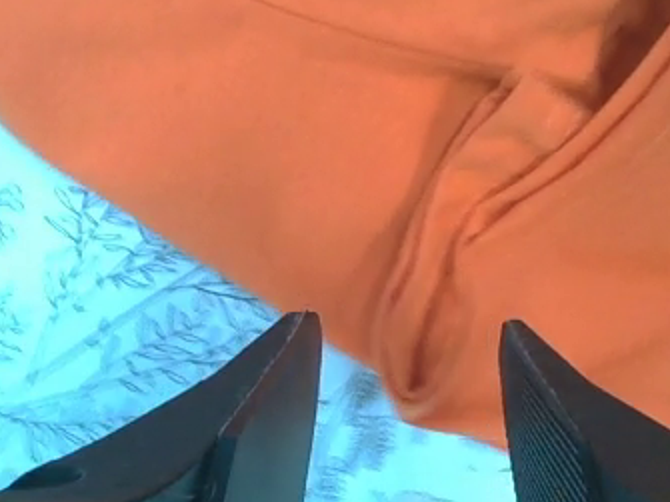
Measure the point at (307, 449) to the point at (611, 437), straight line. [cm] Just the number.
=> 6.4
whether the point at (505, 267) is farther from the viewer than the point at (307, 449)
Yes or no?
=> yes
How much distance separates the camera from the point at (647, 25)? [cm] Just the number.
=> 18.5
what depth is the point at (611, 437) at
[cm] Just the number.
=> 8.6
